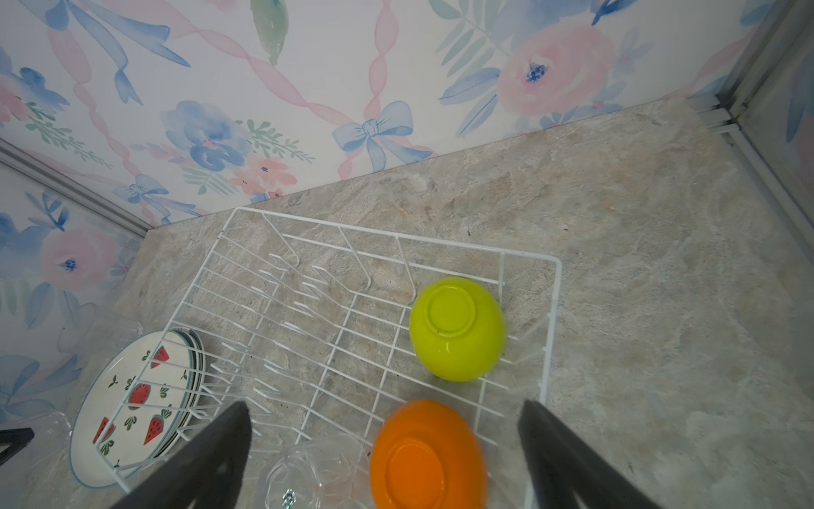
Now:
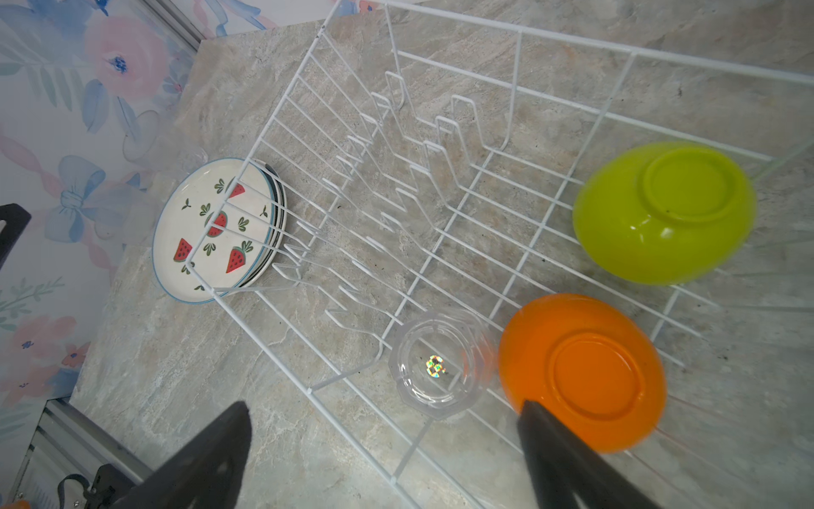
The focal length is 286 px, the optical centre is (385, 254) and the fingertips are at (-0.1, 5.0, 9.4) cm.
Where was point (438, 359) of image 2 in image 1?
[291, 491]
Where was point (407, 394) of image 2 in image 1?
out of view
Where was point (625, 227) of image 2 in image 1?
[429, 345]
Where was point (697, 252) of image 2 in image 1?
[468, 355]
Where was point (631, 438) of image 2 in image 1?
out of view
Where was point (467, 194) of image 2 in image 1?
[342, 331]
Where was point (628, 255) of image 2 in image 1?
[439, 364]
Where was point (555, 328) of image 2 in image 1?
[388, 439]
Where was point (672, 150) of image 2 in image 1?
[437, 288]
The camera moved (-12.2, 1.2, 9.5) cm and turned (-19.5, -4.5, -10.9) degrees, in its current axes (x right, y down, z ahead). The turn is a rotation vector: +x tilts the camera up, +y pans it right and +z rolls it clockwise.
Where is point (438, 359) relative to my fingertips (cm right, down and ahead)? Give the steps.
In image 1: (291, 491)
Lens distortion: small
With the camera's turn undone = (291, 491) rotated by (19.5, 4.5, 10.9) degrees = (303, 341)
Shift in x = 303 − 438 = -135 px
Pixels from centre = 303 − 385 = -82 px
Depth = (focal length × move right − pixels from centre × move ahead) / shift = (286 × (-12.2) − (-82) × 9.5) / (-135) = (-3489.2 − (-779)) / (-135) = -2710.2 / (-135) = 20.1 cm
Right of the camera ≈ 3.8 cm
Down from the camera ≈ 6.9 cm
From the fingertips = (right, down, depth) − fingertips = (3.8, 6.9, 20.1) − (-0.1, 5.0, 9.4) = (3.9, 1.9, 10.7) cm
Is that point where the fingertips would close? no
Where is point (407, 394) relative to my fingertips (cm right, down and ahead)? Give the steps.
In image 1: out of view, so can't triangulate
Depth ≈ 20.4 cm
Right of the camera ≈ 1.6 cm
Down from the camera ≈ 9.3 cm
From the fingertips = (right, down, depth) − fingertips = (1.6, 9.3, 20.4) − (-0.1, 5.0, 9.4) = (1.7, 4.3, 11.0) cm
Is that point where the fingertips would close? no
